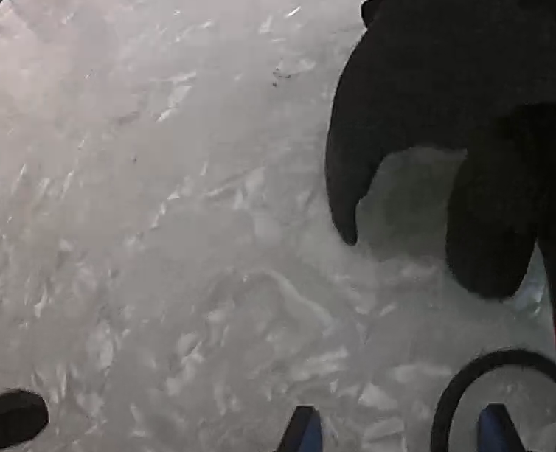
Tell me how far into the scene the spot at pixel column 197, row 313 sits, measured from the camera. 5.7 in
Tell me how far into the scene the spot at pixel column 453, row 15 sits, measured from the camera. 3.8 in
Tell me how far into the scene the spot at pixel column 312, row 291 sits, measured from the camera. 5.3 in
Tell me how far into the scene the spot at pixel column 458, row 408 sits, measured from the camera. 4.1 in
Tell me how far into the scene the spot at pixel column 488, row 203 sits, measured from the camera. 3.5 in
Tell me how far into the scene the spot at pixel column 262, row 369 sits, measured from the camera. 5.1 in
